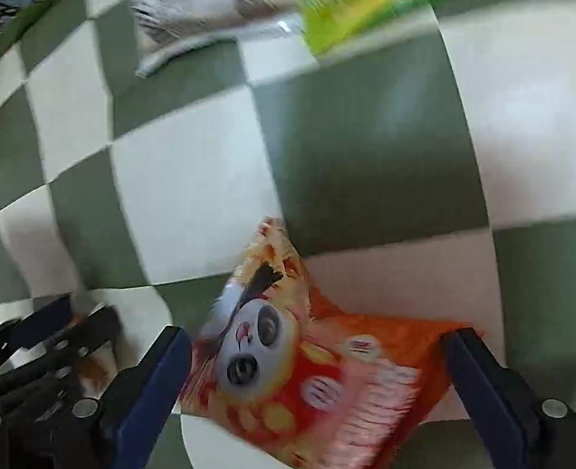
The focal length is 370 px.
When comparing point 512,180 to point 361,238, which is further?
point 361,238

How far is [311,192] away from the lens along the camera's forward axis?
0.128 m

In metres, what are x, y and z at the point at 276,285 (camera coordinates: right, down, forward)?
(-0.004, 0.018, 0.127)

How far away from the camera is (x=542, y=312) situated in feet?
0.326

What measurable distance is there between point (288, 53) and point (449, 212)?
79mm

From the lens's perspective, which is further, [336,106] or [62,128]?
[62,128]

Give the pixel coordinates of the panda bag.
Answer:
(315, 376)

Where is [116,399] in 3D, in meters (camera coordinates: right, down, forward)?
(-0.042, 0.039, 0.076)

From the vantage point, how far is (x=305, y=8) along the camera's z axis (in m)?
0.115

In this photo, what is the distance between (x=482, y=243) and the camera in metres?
0.107

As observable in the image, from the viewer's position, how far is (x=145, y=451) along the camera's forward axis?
7.3cm

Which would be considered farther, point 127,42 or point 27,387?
point 127,42

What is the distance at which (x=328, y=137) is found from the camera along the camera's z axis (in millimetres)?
122

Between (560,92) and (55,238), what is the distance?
0.248m

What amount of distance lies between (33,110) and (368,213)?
19.9 cm

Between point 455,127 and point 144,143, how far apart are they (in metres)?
0.123

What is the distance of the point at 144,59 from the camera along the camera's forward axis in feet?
0.463

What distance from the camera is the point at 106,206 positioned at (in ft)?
0.538
